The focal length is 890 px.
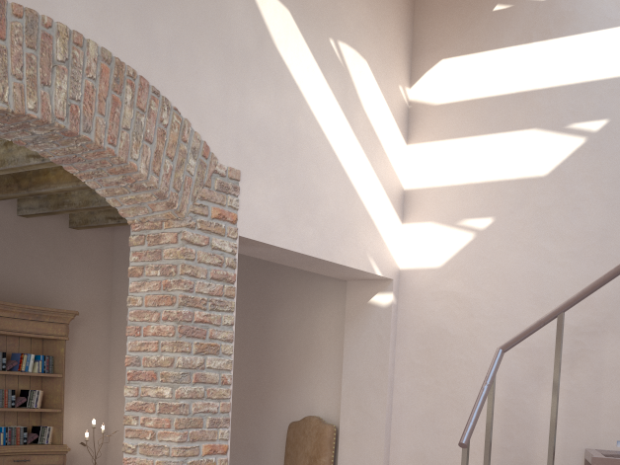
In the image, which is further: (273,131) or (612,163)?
(612,163)

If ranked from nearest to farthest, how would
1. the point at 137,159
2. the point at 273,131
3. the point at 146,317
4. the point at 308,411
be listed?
the point at 137,159, the point at 146,317, the point at 273,131, the point at 308,411

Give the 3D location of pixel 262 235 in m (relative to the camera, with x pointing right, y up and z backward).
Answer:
(-0.27, -0.02, -5.22)

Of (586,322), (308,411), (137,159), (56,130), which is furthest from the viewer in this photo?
(308,411)

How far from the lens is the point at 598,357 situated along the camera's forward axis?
18.6 ft

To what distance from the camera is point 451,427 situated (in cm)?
613

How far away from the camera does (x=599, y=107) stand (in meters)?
6.02

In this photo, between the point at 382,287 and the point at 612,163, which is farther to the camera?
the point at 382,287

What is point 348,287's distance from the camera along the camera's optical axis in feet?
22.0

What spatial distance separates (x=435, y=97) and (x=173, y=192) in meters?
2.69

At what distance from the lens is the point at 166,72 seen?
4660 millimetres

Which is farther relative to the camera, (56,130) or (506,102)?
(506,102)

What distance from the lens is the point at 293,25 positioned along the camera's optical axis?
561 cm

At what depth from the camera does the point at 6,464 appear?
668cm

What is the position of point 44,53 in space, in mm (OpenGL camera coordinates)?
(-1101, 713, -4014)

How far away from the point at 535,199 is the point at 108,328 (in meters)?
3.97

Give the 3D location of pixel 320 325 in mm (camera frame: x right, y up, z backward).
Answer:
(80, -696, -6882)

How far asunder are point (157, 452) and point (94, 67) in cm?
185

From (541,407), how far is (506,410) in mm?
237

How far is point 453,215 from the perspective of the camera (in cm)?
644

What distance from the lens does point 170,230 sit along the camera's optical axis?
473 centimetres

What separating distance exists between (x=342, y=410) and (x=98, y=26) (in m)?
3.33

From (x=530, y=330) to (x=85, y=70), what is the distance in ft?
8.69
